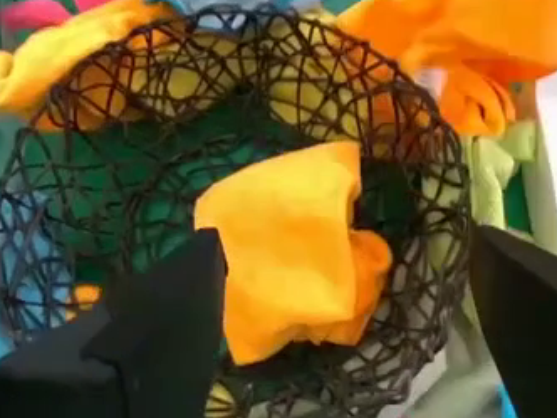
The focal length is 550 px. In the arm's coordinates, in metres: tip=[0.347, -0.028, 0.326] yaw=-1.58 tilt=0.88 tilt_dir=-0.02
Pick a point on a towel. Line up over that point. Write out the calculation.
Towel: pixel (478, 27)
Going straight down, the gripper lands at: (302, 410)
Error right in the picture: about 0.110 m
Error up in the picture: about 0.210 m
Picture right, in the arm's axes = (cos(yaw), sin(yaw)) = (cos(-1.58), sin(-1.58)) = (-0.009, -1.000)
Picture up, in the arm's axes = (-sin(yaw), cos(yaw)) = (1.000, -0.009)
Move = error right * picture right + error up * picture up = 0.110 * (-0.009, -1.000) + 0.210 * (1.000, -0.009) = (0.209, -0.112) m
Target = tip + move = (0.347, -0.028) + (0.209, -0.112) = (0.556, -0.140) m
Length of the move = sqrt(0.209^2 + (-0.112)^2) = 0.237 m
Lined up before the move (within 0.02 m)? 0.237 >= 0.02, so no
